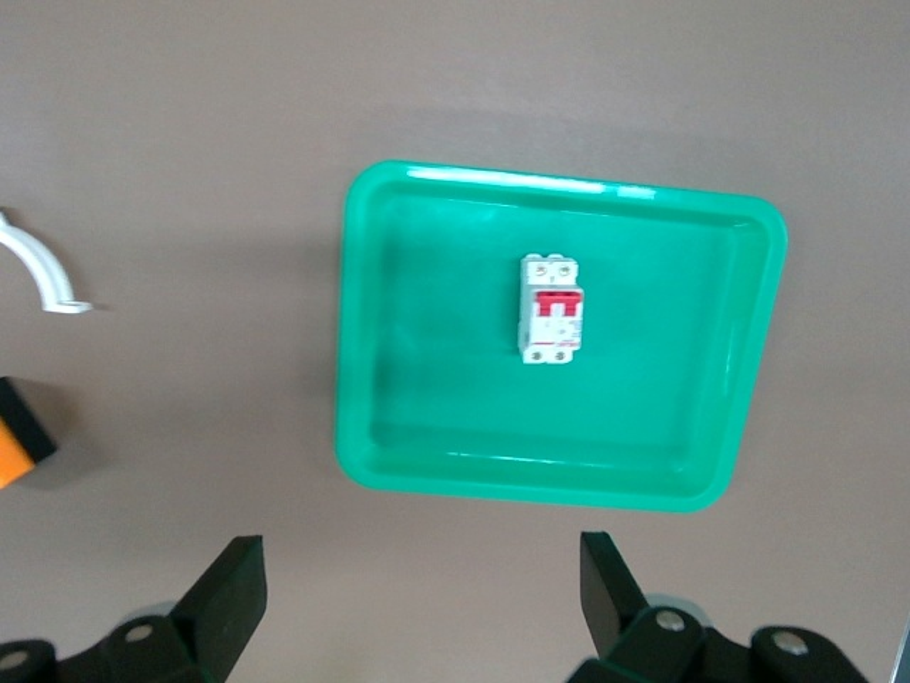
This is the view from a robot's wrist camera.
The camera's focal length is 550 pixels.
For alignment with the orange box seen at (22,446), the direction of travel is left.
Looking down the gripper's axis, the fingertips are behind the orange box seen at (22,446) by 282 millimeters.
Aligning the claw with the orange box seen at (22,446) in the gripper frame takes 344 millimeters left and 57 millimeters down.
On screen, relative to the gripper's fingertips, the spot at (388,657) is lower.
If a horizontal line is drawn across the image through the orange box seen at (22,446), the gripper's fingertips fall below it.
